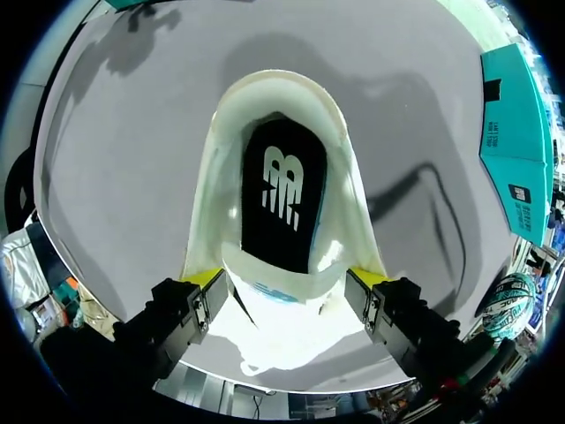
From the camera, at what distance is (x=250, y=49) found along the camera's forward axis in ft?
0.472

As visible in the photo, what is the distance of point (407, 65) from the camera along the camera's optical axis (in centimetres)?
14.7

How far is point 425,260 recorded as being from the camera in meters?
0.201

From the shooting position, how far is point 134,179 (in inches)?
6.57

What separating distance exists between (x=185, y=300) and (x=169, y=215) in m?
0.146

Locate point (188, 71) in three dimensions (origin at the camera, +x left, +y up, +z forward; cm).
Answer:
(10.7, 14.4, 14.5)

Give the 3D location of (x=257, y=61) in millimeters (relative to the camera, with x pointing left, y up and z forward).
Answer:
(30, 143, 148)

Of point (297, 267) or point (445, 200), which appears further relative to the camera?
point (445, 200)

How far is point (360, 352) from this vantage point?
23.9cm

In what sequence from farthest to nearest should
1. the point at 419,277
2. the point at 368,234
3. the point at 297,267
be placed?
the point at 419,277 → the point at 297,267 → the point at 368,234

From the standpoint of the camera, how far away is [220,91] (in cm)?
15.3

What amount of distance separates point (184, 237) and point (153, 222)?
0.046 m

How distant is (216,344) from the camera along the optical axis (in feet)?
0.729

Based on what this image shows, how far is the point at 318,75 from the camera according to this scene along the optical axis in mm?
153

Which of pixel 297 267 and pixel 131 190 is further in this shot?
pixel 131 190

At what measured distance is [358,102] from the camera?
0.523ft

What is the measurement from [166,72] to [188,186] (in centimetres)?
14.2

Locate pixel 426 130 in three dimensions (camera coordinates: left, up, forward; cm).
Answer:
(-16.8, 8.8, 16.5)

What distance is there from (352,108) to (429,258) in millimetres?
225

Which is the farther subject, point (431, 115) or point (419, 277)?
point (419, 277)

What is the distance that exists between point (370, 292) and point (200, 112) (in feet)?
0.655

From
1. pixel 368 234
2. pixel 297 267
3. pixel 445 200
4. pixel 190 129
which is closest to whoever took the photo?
pixel 368 234

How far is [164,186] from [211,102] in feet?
0.332
